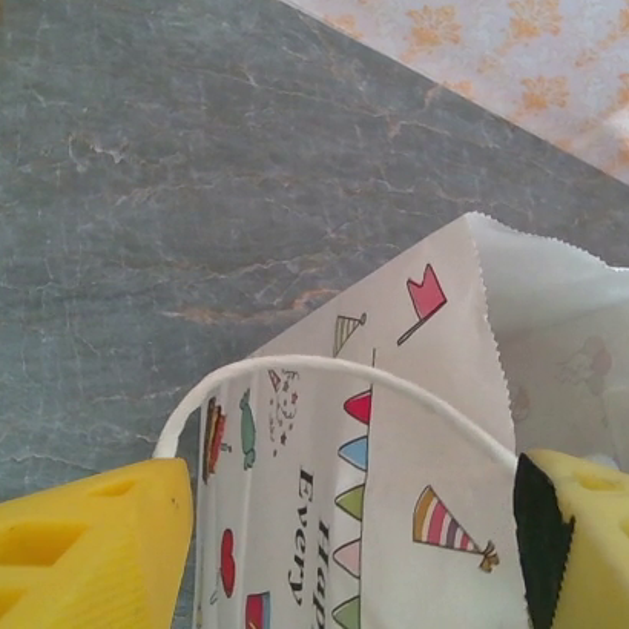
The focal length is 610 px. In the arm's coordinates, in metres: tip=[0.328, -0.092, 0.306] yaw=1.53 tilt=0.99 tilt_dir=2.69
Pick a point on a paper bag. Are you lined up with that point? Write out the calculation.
Paper bag: at (352, 513)
Going straight down, the gripper lands at: (75, 520)
Offset right in the picture ≈ 0.038 m
Offset up in the picture ≈ -0.002 m
Picture right, in the arm's axes = (cos(yaw), sin(yaw)) = (cos(1.53), sin(1.53)) = (0.041, 0.999)
Picture up, in the arm's axes = (-sin(yaw), cos(yaw)) = (-0.999, 0.041)
Move = offset right · picture right + offset up · picture up = 0.038 · (0.041, 0.999) + (-0.002) · (-0.999, 0.041) = (0.004, 0.038) m
New position = tip + move = (0.328, -0.092) + (0.004, 0.038) = (0.332, -0.054) m
Distance to move = √(0.004² + 0.038²) = 0.038 m
Lined up (within 0.02 m)? 0.038 ≥ 0.02, so no
